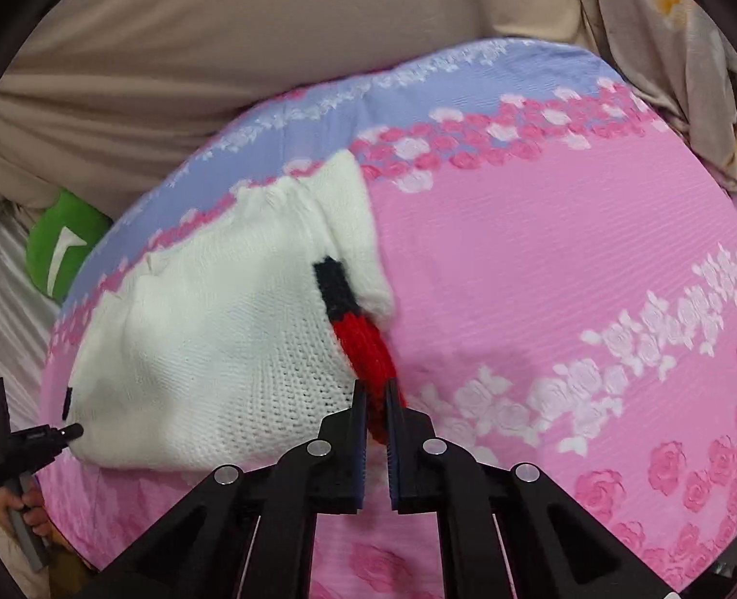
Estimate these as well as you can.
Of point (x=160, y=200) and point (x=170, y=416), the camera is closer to point (x=170, y=416).
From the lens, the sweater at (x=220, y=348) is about 19.2 centimeters away.
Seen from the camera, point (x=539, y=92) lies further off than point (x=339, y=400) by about 14.5 centimeters.
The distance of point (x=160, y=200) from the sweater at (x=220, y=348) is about 42.7 centimeters.
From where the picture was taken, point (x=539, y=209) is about 20.9 centimeters away.
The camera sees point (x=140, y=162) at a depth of 49.2 centimeters.
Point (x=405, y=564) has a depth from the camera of 12.2 centimeters.
